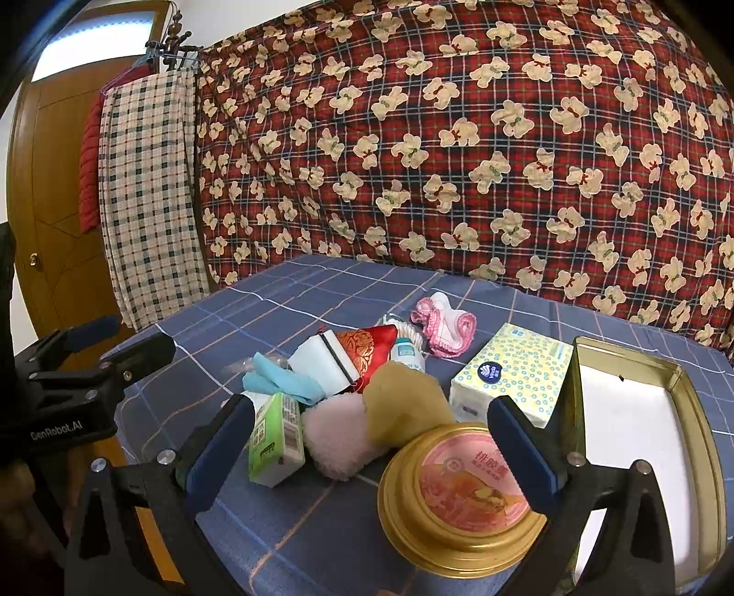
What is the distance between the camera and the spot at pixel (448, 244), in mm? 535 millimetres
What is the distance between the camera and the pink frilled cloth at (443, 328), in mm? 326 millimetres
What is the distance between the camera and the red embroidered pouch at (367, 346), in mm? 271 millimetres
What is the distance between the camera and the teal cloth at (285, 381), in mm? 225 millimetres
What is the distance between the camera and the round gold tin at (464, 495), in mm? 131 millimetres
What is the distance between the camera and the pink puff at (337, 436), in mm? 201 millimetres
